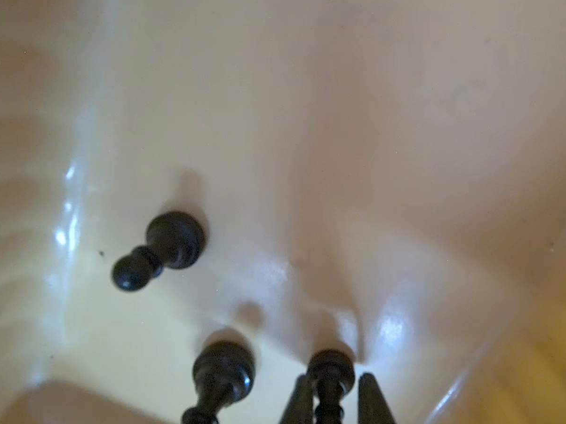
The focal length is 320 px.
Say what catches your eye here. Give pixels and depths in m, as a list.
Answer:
- black pawn (330, 400): 0.092 m

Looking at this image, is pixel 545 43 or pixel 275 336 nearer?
pixel 545 43

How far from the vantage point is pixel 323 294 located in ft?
0.324

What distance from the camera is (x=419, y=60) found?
0.073 meters

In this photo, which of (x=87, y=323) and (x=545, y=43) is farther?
(x=87, y=323)

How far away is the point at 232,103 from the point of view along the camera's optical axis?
87 millimetres

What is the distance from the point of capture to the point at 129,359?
121 mm

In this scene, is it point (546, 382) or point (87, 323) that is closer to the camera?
point (546, 382)

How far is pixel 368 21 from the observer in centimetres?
7.3

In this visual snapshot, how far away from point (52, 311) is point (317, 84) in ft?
0.361

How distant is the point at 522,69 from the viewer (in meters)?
0.068

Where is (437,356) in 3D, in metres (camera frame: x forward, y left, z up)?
(0.097, -0.052, -0.045)

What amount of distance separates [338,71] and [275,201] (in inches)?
1.47

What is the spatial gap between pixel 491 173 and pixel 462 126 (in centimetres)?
1.5

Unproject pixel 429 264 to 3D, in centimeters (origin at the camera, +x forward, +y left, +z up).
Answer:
(8.8, -4.4, -1.5)

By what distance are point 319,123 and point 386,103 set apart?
0.018 m

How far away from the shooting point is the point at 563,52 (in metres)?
0.065

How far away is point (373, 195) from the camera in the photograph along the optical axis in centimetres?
8.6
